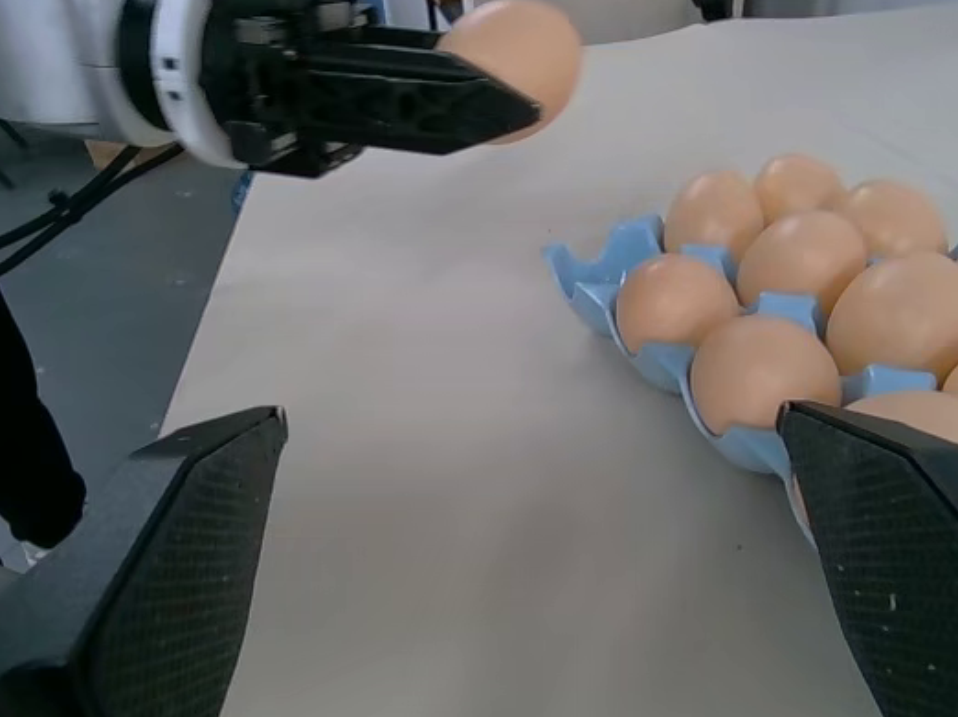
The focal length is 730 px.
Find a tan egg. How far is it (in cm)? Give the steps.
Location: (516, 37)
Opposite edges: (485, 4), (555, 116)
Size in pixels = √((555 - 485)² + (116 - 4)²) = 132 px
Physical size ≈ 4.1 cm
Depth = focal length × physical size / size in pixels = 730 × 4.1 / 132 = 22.7 cm
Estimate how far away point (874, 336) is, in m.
0.224
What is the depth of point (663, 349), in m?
0.238
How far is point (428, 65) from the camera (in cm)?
20.3
